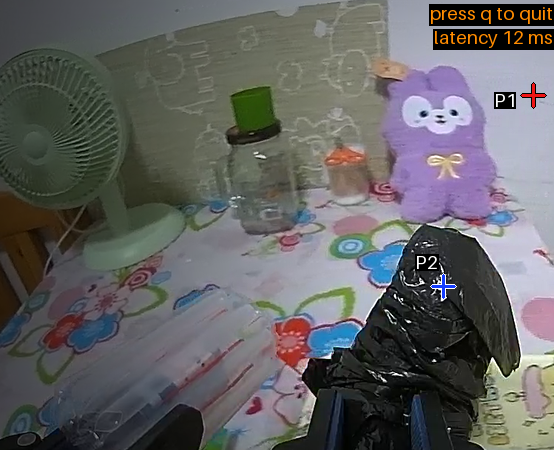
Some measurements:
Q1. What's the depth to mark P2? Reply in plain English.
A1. The z-distance from the camera to mark P2 is 4.4 inches.

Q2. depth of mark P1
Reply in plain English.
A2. The estimated depth of mark P1 from the camera is 23.0 inches.

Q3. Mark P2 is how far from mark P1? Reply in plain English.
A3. The 3D distance between mark P1 and mark P2 comes to 24.1 inches.

